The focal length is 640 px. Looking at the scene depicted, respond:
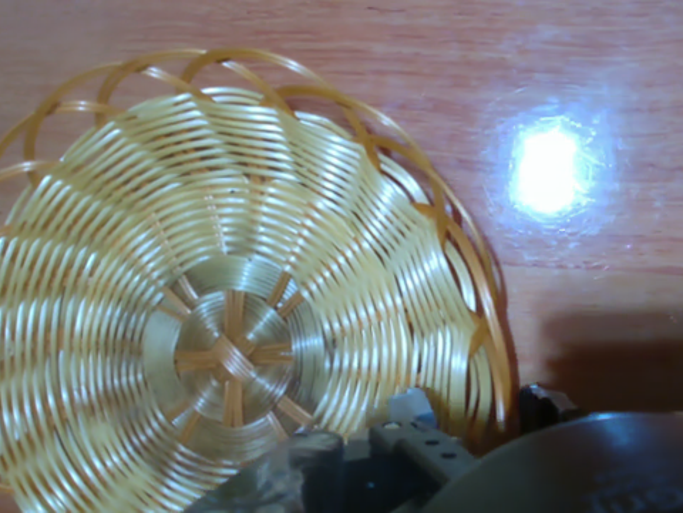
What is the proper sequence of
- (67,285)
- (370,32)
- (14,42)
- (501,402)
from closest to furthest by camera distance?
(501,402) < (370,32) < (67,285) < (14,42)

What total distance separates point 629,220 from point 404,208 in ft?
0.25

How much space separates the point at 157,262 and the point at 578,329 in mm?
164

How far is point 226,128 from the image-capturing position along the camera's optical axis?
238 millimetres

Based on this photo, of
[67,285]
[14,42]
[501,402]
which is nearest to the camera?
[501,402]

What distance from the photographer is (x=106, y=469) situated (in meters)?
0.26

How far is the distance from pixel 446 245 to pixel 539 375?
0.06 metres

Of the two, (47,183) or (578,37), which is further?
(47,183)

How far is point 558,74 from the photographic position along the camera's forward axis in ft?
0.74

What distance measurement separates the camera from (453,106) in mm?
236

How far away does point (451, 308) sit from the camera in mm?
214

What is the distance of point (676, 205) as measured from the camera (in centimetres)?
21.2

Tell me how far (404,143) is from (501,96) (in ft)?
0.13

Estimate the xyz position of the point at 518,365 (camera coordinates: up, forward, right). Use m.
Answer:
(-0.039, 0.229, 0.064)

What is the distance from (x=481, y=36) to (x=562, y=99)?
37mm

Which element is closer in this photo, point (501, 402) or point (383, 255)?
point (501, 402)

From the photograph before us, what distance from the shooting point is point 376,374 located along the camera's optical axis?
238 mm

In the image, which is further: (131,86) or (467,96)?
(131,86)

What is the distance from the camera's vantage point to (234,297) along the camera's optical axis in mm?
253

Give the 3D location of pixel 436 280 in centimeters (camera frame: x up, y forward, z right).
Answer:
(-0.8, 21.7, 3.2)

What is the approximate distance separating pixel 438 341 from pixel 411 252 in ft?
0.10

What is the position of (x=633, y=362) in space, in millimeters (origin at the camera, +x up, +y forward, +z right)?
(-36, 217, 100)

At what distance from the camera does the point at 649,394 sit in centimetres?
21.5
